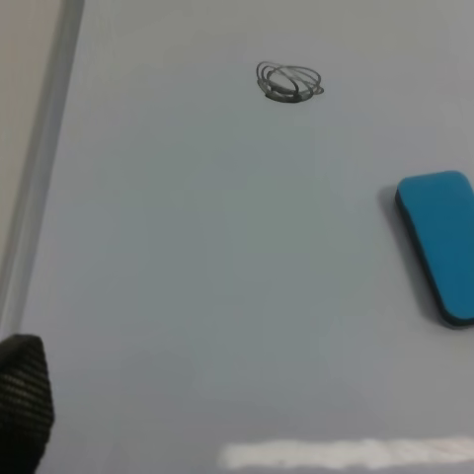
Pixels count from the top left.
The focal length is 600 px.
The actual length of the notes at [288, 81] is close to 63mm.
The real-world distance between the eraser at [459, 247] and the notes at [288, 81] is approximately 231mm.
